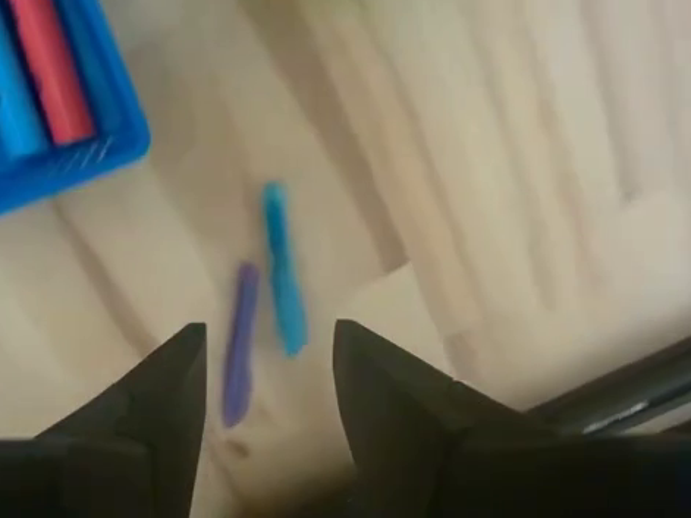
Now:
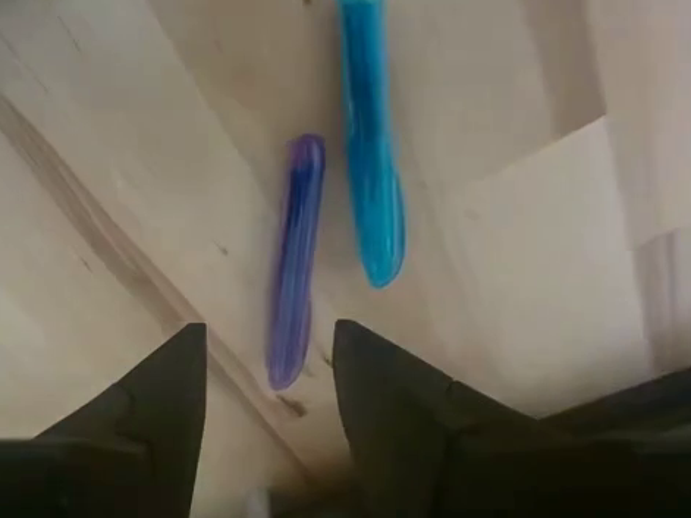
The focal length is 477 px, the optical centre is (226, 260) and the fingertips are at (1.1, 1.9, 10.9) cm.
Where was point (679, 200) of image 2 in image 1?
[463, 312]
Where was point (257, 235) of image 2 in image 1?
[219, 320]
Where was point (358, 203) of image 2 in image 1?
[277, 303]
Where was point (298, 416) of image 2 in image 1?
[243, 457]
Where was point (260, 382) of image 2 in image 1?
[216, 426]
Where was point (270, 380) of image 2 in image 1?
[223, 423]
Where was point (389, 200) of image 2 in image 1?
[294, 302]
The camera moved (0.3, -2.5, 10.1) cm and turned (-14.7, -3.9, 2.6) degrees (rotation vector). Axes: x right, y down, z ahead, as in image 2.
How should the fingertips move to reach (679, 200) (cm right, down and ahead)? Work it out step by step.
Same point in image 1: (463, 312)
Lens distortion: small
With the camera's turn undone = (463, 312) rotated by (14.7, 3.9, -2.6) degrees = (507, 176)
Shift in x = 507 − 679 = -172 px
Pixels from centre = 507 − 226 = 281 px
Depth = (focal length × move right − pixels from centre × move ahead) / shift = (477 × 0.3 − 281 × 10.1) / (-172) = (143.1 − 2838.1) / (-172) = -2695 / (-172) = 15.7 cm
Right of the camera ≈ 15.1 cm
Down from the camera ≈ -2.0 cm
From the fingertips = (right, down, depth) − fingertips = (15.1, -2.0, 15.7) − (1.1, 1.9, 10.9) = (14.0, -3.9, 4.8) cm
Between the fingers? no
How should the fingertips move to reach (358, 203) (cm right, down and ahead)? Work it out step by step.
Same point in image 1: (277, 303)
Lens distortion: small
With the camera's turn undone = (277, 303) rotated by (14.7, 3.9, -2.6) degrees = (310, 176)
Shift in x = 310 − 358 = -48 px
Pixels from centre = 310 − 226 = 84 px
Depth = (focal length × move right − pixels from centre × move ahead) / shift = (477 × 0.3 − 84 × 10.1) / (-48) = (143.1 − 848.4) / (-48) = -705.3 / (-48) = 14.7 cm
Right of the camera = (x − centre x) × depth / focal length = (358 − 226) × 14.7 / 477 = 4.1 cm
Down from the camera = (y − centre y) × depth / focal length = (203 − 260) × 14.7 / 477 = -1.8 cm
From the fingertips = (right, down, depth) − fingertips = (4.1, -1.8, 14.7) − (1.1, 1.9, 10.9) = (3.0, -3.7, 3.8) cm
Between the fingers? no
